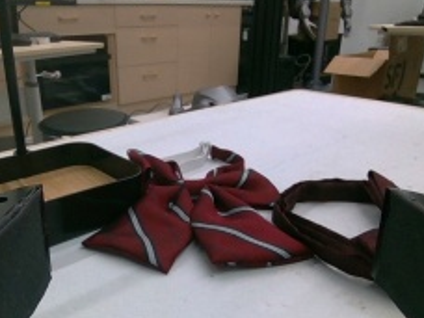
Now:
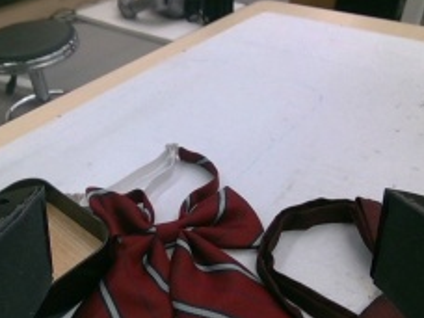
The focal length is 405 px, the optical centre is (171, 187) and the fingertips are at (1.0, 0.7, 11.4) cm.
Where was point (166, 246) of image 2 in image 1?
[192, 195]
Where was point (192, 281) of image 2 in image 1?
[212, 214]
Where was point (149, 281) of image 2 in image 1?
[173, 214]
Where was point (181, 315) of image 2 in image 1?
[199, 235]
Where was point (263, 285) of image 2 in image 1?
[277, 225]
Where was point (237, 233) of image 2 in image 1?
[257, 195]
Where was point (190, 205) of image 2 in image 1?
[216, 174]
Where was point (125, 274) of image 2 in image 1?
[152, 203]
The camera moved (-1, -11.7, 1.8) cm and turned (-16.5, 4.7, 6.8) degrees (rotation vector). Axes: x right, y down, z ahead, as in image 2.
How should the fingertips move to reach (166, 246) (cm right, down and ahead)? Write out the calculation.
Same point in image 1: (192, 195)
Lens distortion: small
With the camera's turn undone = (192, 195) rotated by (16.5, -4.7, -6.8) degrees = (152, 75)
Shift in y = 75 − 246 = -171 px
Pixels from centre = 75 − 187 = -112 px
Depth = (focal length × move down − pixels from centre × move ahead) ÷ shift = (405 × (-11.7) − (-112) × 1.8) ÷ (-171) = (-4738.5 − (-201.6)) ÷ (-171) = -4536.9 ÷ (-171) = 26.5 cm
Right of the camera = (x − centre x) × depth ÷ focal length = (166 − 171) × 26.5 ÷ 405 = -0.3 cm
Down from the camera = (y − centre y) × depth ÷ focal length = (246 − 187) × 26.5 ÷ 405 = 3.9 cm
Offset = (right, down, depth) − fingertips = (-0.3, 3.9, 26.5) − (1.0, 0.7, 11.4) = (-1.3, 3.2, 15.1) cm
Between the fingers? no
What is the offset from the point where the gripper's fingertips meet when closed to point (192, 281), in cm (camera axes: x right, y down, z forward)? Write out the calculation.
Same point in image 1: (212, 214)
Lens distortion: small
With the camera's turn undone = (212, 214) rotated by (16.5, -4.7, -6.8) degrees = (175, 93)
Shift in y = 93 − 281 = -188 px
Pixels from centre = 93 − 187 = -94 px
Depth = (focal length × move down − pixels from centre × move ahead) ÷ shift = (405 × (-11.7) − (-94) × 1.8) ÷ (-188) = (-4738.5 − (-169.2)) ÷ (-188) = -4569.3 ÷ (-188) = 24.3 cm
Right of the camera = (x − centre x) × depth ÷ focal length = (192 − 171) × 24.3 ÷ 405 = 1.3 cm
Down from the camera = (y − centre y) × depth ÷ focal length = (281 − 187) × 24.3 ÷ 405 = 5.6 cm
Offset = (right, down, depth) − fingertips = (1.3, 5.6, 24.3) − (1.0, 0.7, 11.4) = (0.3, 4.9, 12.9) cm
Between the fingers? no
